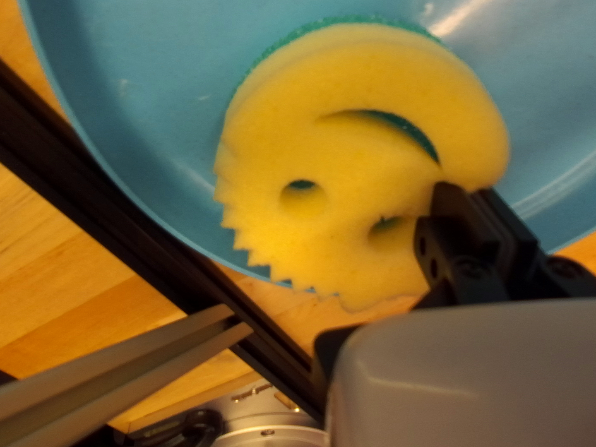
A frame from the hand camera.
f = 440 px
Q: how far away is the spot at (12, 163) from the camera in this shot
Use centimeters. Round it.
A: 16 cm
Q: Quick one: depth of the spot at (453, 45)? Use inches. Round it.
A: 6 in
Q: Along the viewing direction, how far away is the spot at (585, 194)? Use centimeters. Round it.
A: 20 cm
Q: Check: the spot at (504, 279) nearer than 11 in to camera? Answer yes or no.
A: yes
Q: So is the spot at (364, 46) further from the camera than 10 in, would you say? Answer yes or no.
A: no
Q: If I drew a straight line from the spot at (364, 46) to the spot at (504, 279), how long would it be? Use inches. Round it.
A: 3 in
